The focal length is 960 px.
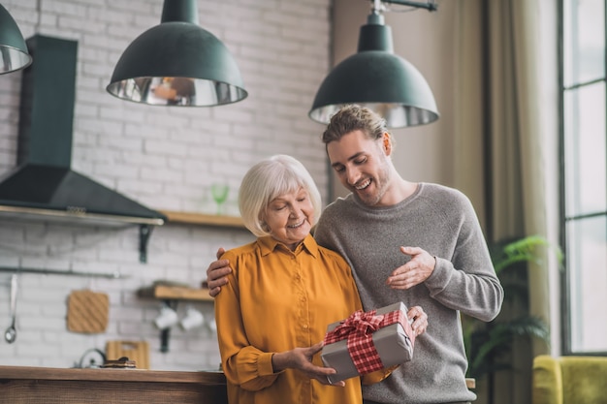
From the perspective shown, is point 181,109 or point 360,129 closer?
point 360,129

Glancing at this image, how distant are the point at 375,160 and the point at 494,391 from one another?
11.6 feet

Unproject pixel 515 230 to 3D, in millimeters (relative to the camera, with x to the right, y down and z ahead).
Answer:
(1286, 171, 5844)

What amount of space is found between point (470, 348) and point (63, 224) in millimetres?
2659

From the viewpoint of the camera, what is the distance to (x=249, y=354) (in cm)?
238

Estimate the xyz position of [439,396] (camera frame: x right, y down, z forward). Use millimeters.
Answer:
(359, 514, 2539)

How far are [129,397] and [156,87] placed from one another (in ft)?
4.81

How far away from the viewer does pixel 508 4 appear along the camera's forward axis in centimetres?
604

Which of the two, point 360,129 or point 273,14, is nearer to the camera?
point 360,129

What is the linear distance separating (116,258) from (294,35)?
214 cm

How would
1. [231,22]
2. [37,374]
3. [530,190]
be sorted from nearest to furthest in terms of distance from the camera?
[37,374] → [530,190] → [231,22]

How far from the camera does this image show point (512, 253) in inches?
219

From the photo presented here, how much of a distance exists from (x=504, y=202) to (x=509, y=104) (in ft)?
1.99

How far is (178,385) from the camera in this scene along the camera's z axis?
2.66 meters

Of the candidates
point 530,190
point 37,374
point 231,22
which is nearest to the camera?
point 37,374

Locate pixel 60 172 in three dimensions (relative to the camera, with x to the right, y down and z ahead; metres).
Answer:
(-1.45, -0.17, 5.75)

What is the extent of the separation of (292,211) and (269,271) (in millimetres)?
166

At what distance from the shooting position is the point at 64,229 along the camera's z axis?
6.14 m

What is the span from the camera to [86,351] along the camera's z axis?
6043mm

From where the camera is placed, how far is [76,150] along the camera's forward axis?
6.23 metres

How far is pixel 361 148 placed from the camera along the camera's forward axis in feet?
8.43

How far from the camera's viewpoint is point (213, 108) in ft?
22.2

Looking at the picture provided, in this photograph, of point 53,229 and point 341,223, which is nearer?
point 341,223
